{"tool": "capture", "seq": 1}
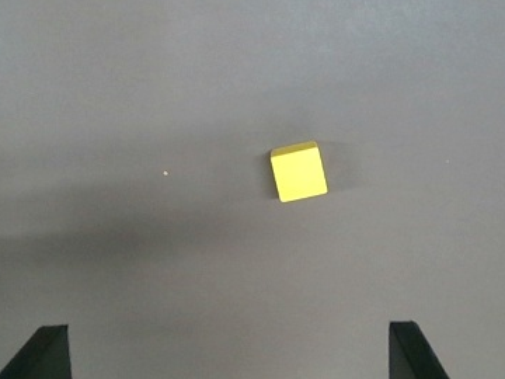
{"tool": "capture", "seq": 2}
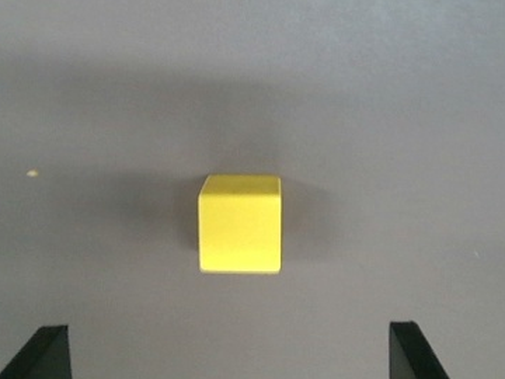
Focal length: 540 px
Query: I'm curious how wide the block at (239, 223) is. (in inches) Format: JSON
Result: {"value_in": 1.9}
